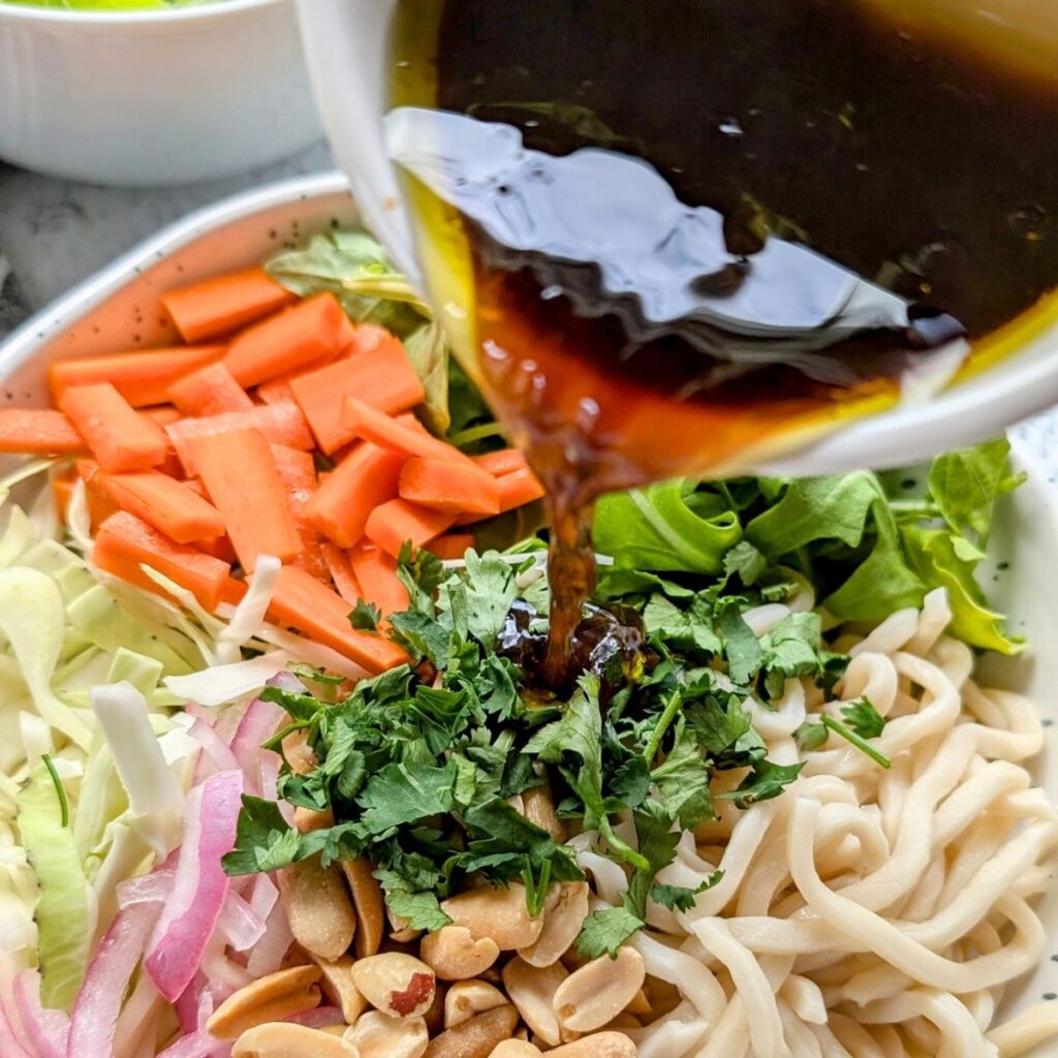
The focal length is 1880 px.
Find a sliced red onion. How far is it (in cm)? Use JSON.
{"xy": [194, 884], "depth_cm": 28.8}
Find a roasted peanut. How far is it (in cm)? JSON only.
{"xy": [266, 1002], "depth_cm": 27.9}
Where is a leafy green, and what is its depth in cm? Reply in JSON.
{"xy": [665, 529], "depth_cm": 33.0}
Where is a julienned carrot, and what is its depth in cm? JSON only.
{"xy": [132, 372], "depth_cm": 34.7}
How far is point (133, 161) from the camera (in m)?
0.365
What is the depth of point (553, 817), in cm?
29.2
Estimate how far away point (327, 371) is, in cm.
35.3
